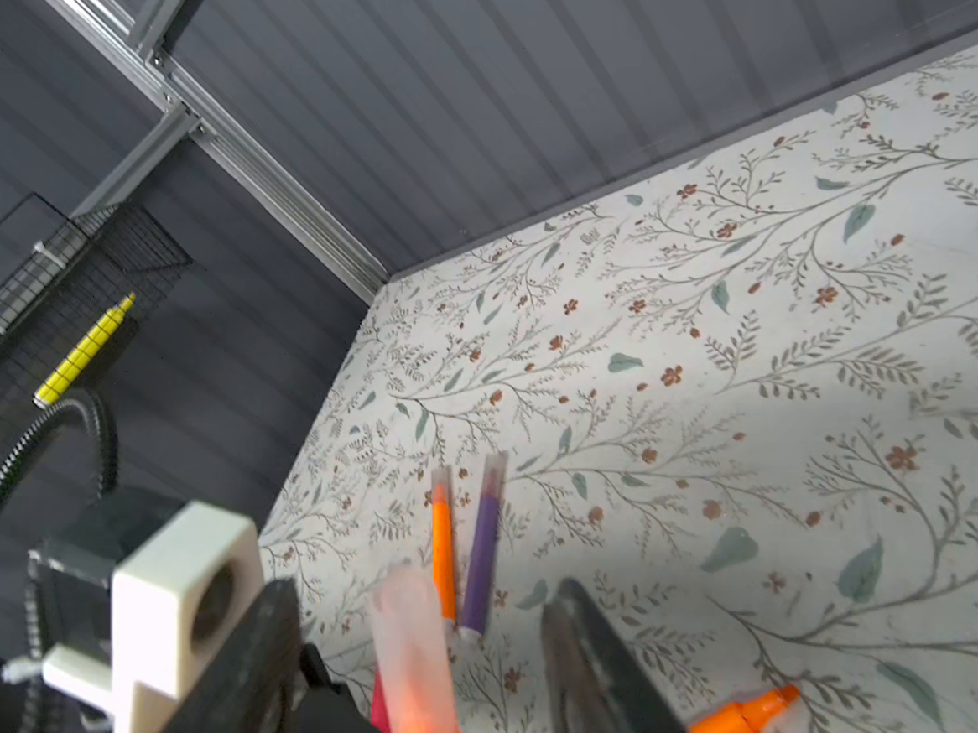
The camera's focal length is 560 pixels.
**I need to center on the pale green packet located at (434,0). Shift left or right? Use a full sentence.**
I don't see the pale green packet anywhere in the frame.

